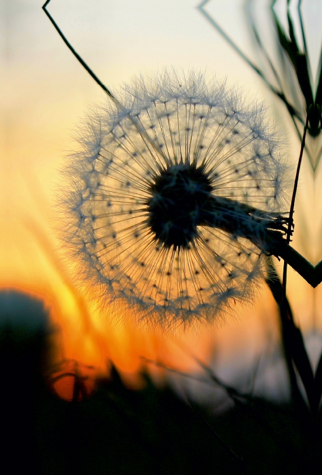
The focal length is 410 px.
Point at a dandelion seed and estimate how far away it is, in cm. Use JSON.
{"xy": [176, 198], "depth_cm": 6.6}
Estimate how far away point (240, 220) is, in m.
0.07
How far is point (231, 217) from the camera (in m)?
0.07
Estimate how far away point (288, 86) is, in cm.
9.7
